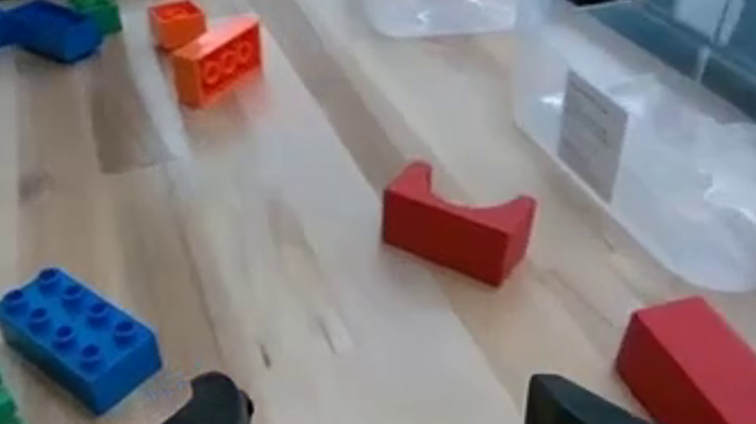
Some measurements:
If the red block at 709,393 were knocked straight sideways toward the closer of the photo's left and right edges, which edge would it head for, right or left?
a. right b. left
a
Moving leftward in the image from the blue brick at 85,341, is the gripper heading toward or away from the red block at 709,393?
a. toward b. away from
b
